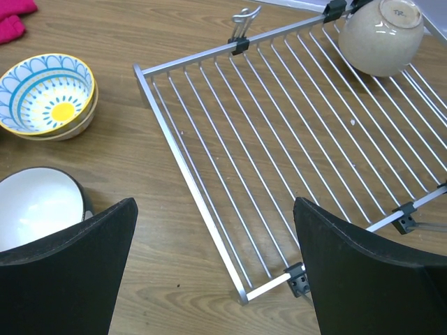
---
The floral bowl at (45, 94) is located 35.8 centimetres from the end effector's fingertips.
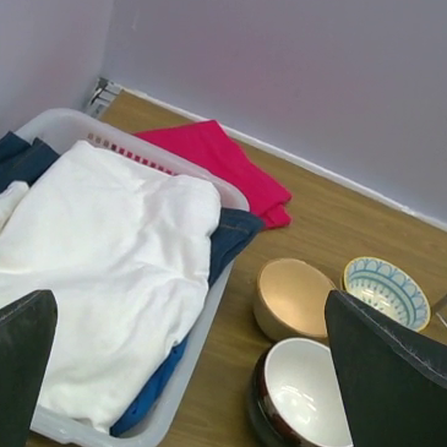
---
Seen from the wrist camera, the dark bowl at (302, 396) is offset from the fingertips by 10.6 centimetres right.
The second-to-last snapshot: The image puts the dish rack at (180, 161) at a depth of 28.2 centimetres.
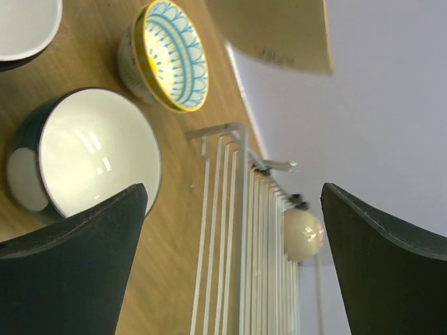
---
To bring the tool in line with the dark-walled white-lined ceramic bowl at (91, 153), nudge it left.
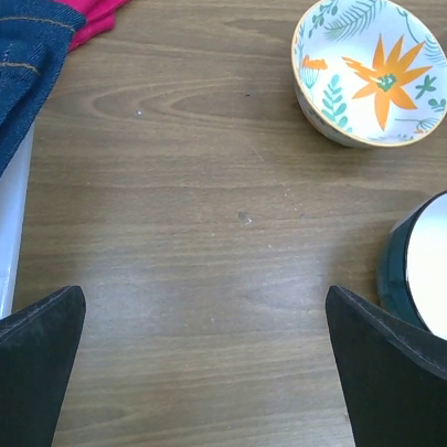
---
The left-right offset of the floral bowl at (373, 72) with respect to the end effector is 12.7 centimetres right.
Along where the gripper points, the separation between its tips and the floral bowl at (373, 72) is 24.4 centimetres.
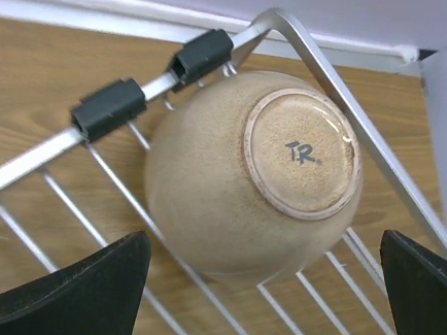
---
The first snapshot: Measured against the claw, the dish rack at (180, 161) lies left.
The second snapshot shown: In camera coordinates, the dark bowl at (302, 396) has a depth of 51.1 centimetres.
